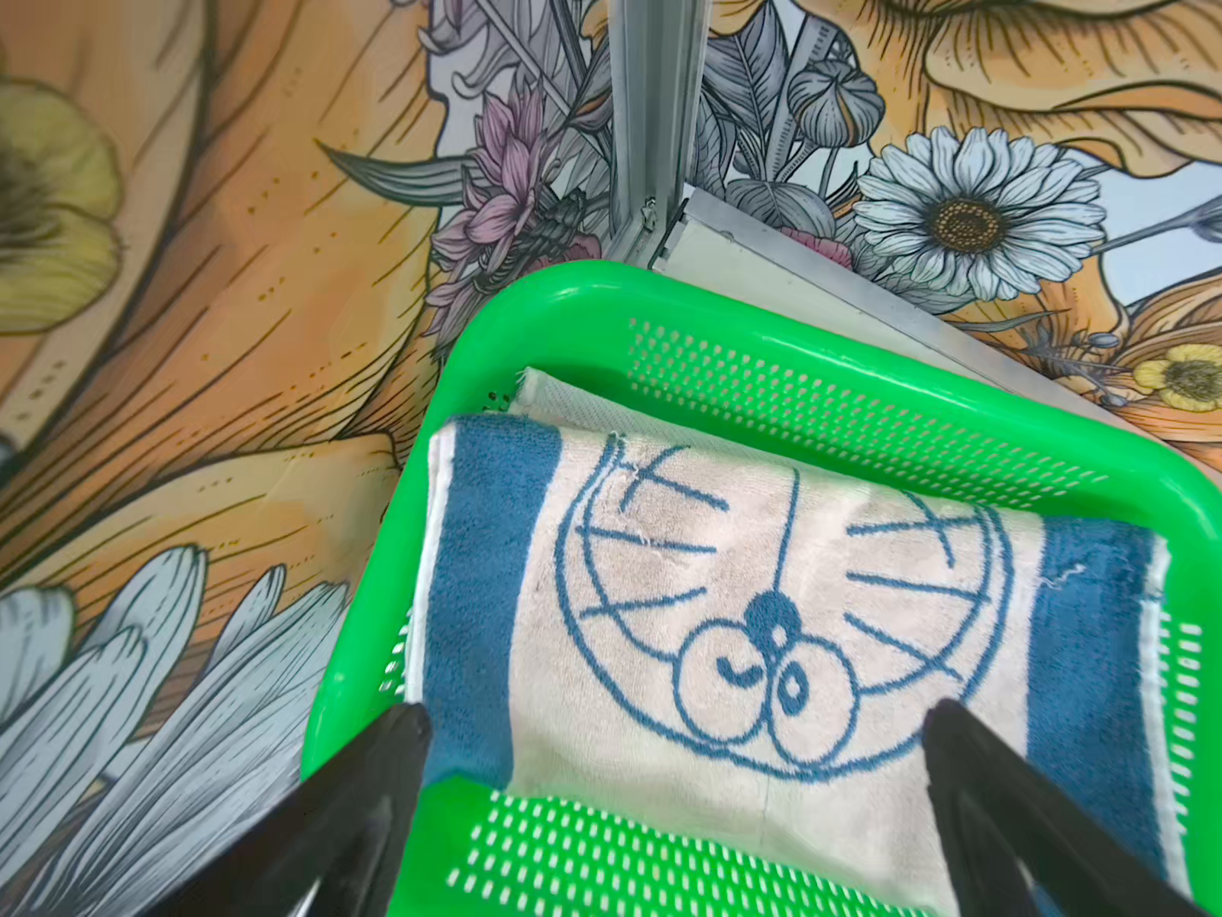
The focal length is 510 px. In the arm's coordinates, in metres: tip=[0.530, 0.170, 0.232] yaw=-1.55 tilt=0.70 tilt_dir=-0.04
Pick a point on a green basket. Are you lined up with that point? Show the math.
Green basket: pixel (566, 293)
Going straight down, the gripper lands at: (654, 636)
Gap right in the image ~ -0.041 m
Gap up in the image ~ 0.144 m
Image right, in the arm's axes = (cos(yaw), sin(yaw)) = (cos(-1.55), sin(-1.55)) = (0.021, -1.000)
Image up, in the arm's axes = (-sin(yaw), cos(yaw)) = (1.000, 0.021)
Move = gap right * image right + gap up * image up = -0.041 * (0.021, -1.000) + 0.144 * (1.000, 0.021) = (0.143, 0.044) m
Goal = tip + move = (0.530, 0.170) + (0.143, 0.044) = (0.673, 0.214) m
Distance to move = sqrt(0.143**2 + 0.044**2) = 0.150 m
Lined up (within 0.02 m)? 0.150 >= 0.02, so no
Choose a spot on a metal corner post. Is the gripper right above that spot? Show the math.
Metal corner post: pixel (651, 119)
Going straight down, the gripper lands at: (654, 636)
Gap right in the image ~ -0.002 m
Gap up in the image ~ 0.269 m
Image right, in the arm's axes = (cos(yaw), sin(yaw)) = (cos(-1.55), sin(-1.55)) = (0.021, -1.000)
Image up, in the arm's axes = (-sin(yaw), cos(yaw)) = (1.000, 0.021)
Move = gap right * image right + gap up * image up = -0.002 * (0.021, -1.000) + 0.269 * (1.000, 0.021) = (0.269, 0.008) m
Goal = tip + move = (0.530, 0.170) + (0.269, 0.008) = (0.799, 0.178) m
Distance to move = sqrt(0.269**2 + 0.008**2) = 0.269 m
Lined up (within 0.02 m)? 0.269 >= 0.02, so no
